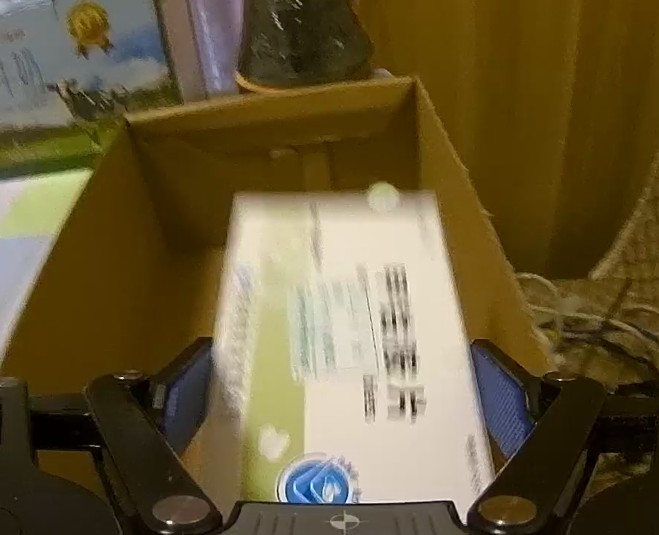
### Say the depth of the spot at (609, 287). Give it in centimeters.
76

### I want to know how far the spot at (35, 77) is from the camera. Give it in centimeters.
50

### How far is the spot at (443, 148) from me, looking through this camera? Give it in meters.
0.30

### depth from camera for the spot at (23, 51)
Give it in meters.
0.48

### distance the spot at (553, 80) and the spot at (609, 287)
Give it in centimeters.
32

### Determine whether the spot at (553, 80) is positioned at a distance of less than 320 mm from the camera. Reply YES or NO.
NO

